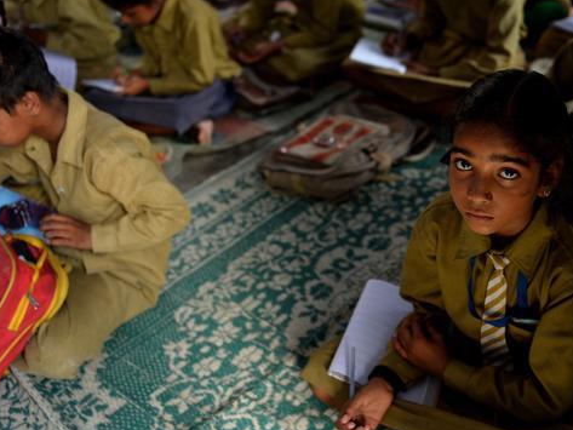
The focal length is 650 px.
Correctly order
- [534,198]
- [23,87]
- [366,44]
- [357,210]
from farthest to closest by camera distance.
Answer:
[366,44] → [357,210] → [23,87] → [534,198]

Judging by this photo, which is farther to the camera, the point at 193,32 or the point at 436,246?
the point at 193,32

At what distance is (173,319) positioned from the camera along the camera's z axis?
2.25m

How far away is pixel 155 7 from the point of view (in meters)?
2.98

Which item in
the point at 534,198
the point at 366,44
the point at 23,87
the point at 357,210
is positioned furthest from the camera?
the point at 366,44

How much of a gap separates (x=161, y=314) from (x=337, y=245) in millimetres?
727

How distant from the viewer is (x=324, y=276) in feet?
7.86

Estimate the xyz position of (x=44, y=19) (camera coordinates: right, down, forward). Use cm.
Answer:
(-118, -95, 321)

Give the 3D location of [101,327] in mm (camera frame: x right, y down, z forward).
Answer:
(-571, 348, 2026)

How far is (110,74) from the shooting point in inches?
139

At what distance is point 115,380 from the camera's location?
2.03 metres

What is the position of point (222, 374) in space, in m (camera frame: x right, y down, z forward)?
(-0.20, 0.50, 2.03)

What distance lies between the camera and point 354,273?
2.40 metres

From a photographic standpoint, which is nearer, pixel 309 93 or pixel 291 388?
pixel 291 388

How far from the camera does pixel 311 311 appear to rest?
7.37 feet

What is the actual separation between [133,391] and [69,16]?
202cm

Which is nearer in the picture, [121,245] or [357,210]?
[121,245]

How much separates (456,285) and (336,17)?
2322mm

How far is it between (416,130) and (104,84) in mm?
1554

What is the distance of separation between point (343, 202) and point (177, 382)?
1124 millimetres

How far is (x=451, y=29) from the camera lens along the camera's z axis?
3300 millimetres

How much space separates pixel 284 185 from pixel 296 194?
2.7 inches

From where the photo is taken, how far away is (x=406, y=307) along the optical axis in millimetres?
2009
